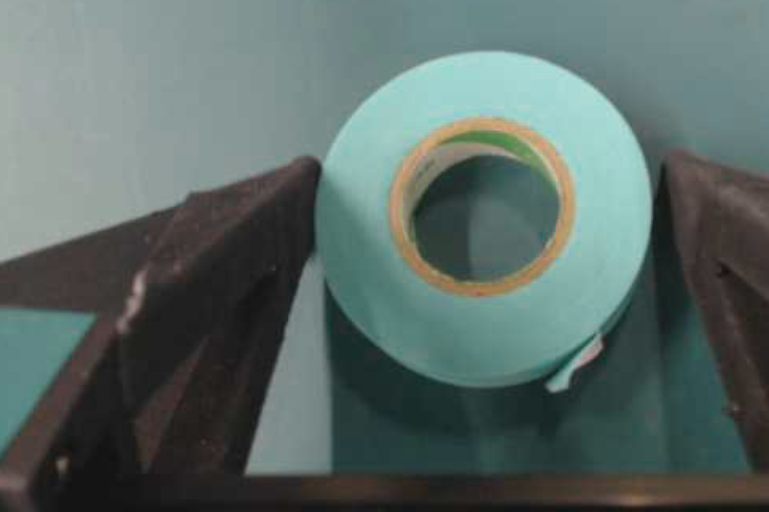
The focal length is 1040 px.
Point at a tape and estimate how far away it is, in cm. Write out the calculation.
Pixel: (360, 228)
Edges: (484, 53), (484, 388)
Apparent span = 388 - 53 = 335 px
Real span ≈ 5.4 cm
Depth = focal length × real span / apparent span = 1040 × 5.4 / 335 = 16.8 cm
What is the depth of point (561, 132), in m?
0.165
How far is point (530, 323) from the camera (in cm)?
15.5
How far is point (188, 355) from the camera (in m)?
0.102
